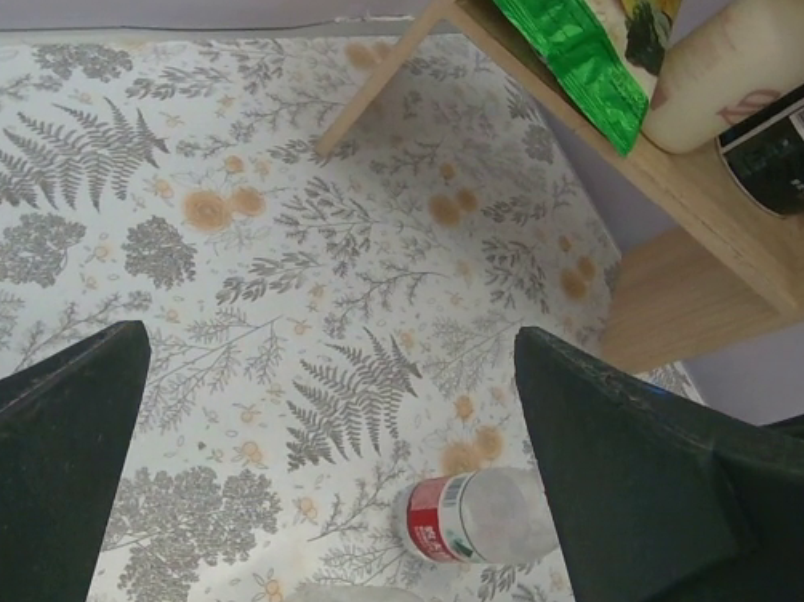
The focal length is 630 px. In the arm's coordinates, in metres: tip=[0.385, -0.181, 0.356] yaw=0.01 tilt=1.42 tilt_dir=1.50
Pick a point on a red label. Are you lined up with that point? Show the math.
Red label: pixel (423, 521)
Where the gripper would land, going straight down: (91, 516)
Error right in the image: about 0.228 m
Error up in the image: about 0.009 m
Image right, in the arm's axes = (cos(yaw), sin(yaw)) = (cos(0.01), sin(0.01)) = (1.000, 0.010)
Image up, in the arm's axes = (-sin(yaw), cos(yaw)) = (-0.010, 1.000)
Move = error right * image right + error up * image up = 0.228 * (1.000, 0.010) + 0.009 * (-0.010, 1.000) = (0.228, 0.011) m
Target = tip + move = (0.385, -0.181) + (0.228, 0.011) = (0.613, -0.170) m
Distance to move = sqrt(0.228^2 + 0.011^2) = 0.228 m
Lined up (within 0.02 m)? 0.228 >= 0.02, so no
